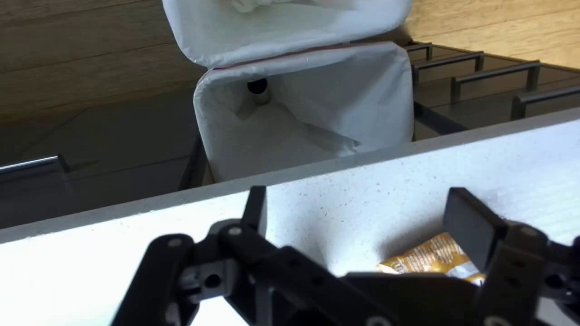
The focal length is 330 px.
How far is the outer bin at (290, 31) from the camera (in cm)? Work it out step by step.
True size ≈ 32.1 cm
Opposite edges: (174, 34), (379, 34)
Apparent size = 379 - 174 = 205 px
Depth = focal length × true size / apparent size = 330 × 32.1 / 205 = 51.7 cm
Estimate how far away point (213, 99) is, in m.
0.55
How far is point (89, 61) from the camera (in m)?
1.10
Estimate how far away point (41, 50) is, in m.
1.07
